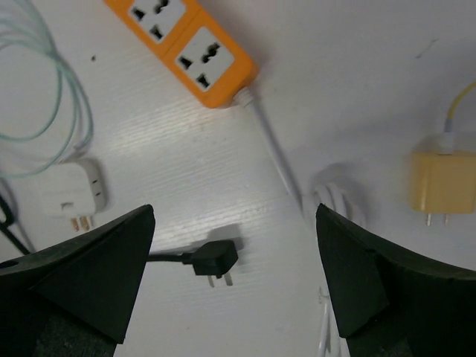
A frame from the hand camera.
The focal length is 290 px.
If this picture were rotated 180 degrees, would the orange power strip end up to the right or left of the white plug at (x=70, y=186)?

left

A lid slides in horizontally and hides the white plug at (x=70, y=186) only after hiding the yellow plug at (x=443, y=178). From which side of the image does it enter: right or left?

right

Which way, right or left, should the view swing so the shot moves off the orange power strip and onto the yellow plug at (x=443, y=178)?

right

